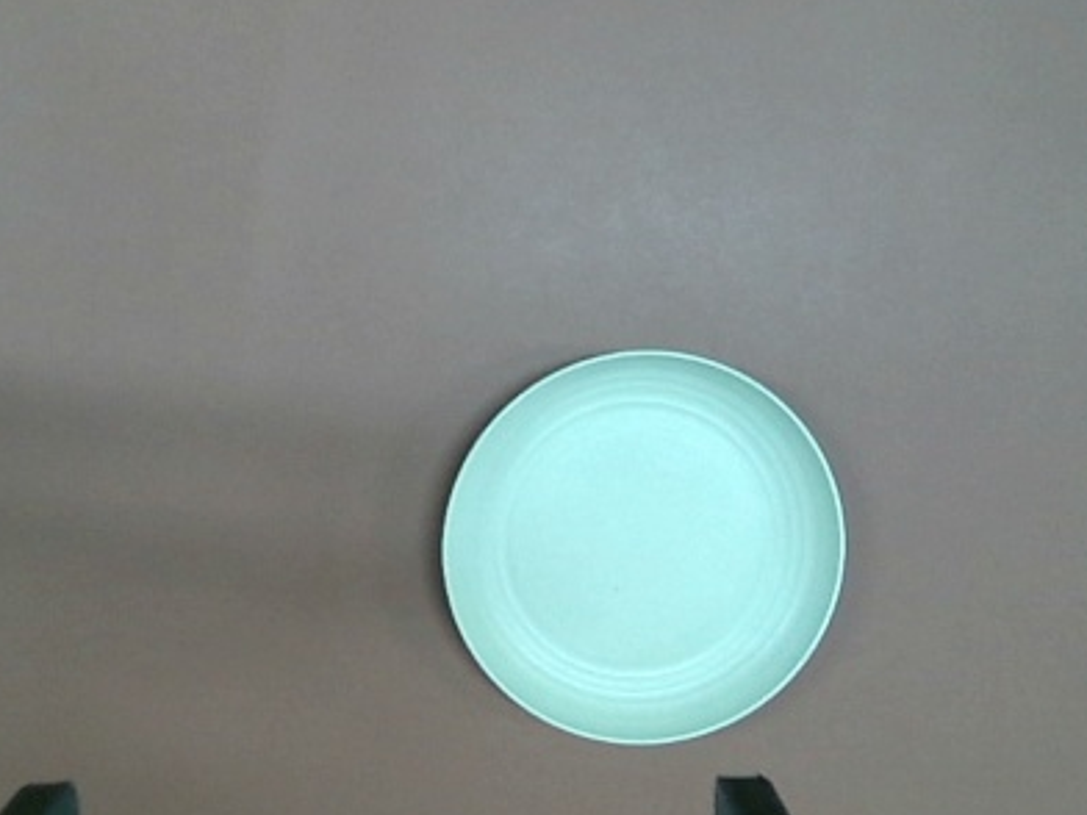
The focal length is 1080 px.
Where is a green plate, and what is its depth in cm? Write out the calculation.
Pixel: (644, 522)
Edges: (445, 547), (844, 547)
Apparent span = 844 - 445 = 399 px
True span ≈ 22.4 cm
Distance from the camera = focal length × true span / apparent span = 1080 × 22.4 / 399 = 60.6 cm
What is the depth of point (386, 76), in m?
0.60
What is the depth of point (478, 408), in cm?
61.4
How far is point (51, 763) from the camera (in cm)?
63.9
